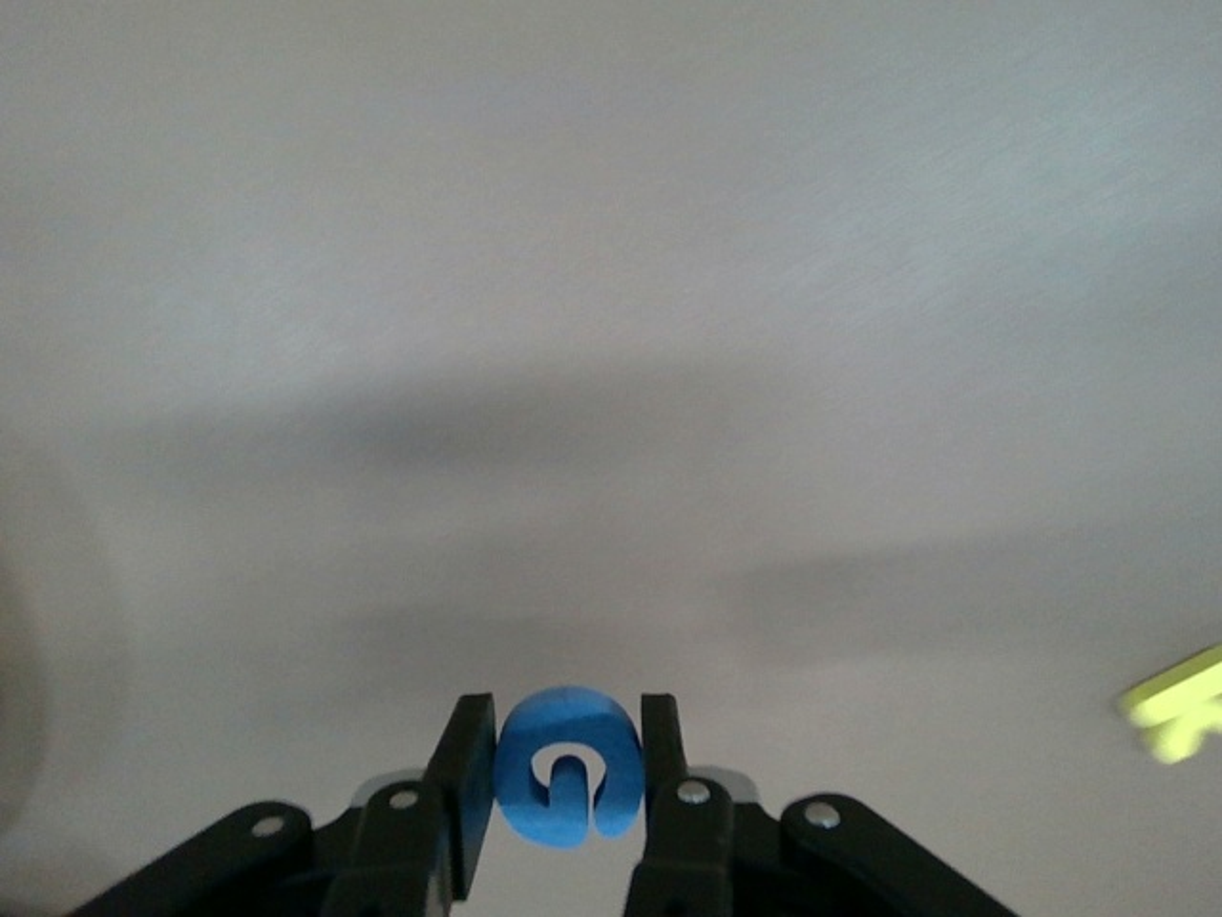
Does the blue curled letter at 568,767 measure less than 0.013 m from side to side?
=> no
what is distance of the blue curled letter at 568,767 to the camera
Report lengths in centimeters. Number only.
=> 14.2
